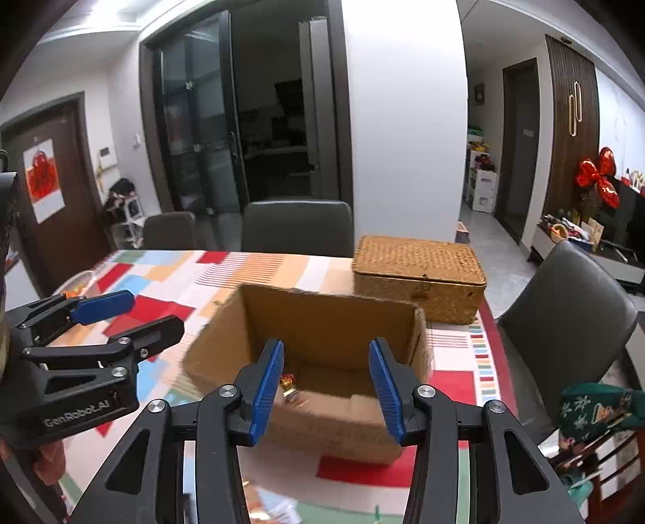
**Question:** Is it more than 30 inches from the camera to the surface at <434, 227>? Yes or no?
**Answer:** Yes

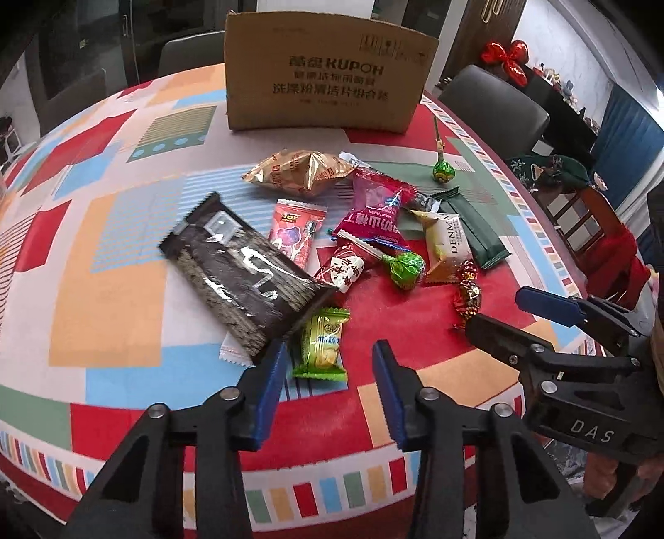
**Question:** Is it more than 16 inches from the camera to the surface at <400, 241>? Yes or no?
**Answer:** No

